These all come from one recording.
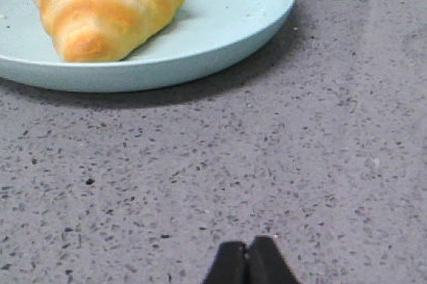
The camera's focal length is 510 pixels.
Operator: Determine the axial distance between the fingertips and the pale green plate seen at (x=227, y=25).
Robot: 21.0 centimeters
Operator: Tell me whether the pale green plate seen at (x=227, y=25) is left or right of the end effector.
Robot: left
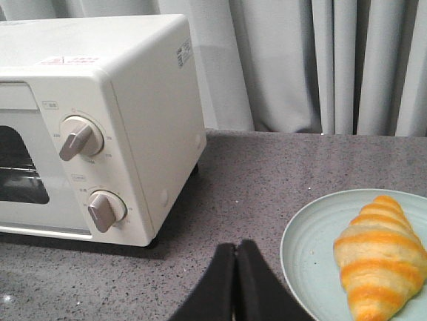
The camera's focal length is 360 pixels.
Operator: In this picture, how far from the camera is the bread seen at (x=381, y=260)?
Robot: 30.4 centimeters
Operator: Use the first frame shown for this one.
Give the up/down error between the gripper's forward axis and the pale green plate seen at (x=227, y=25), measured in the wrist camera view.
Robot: 2.8 centimeters up
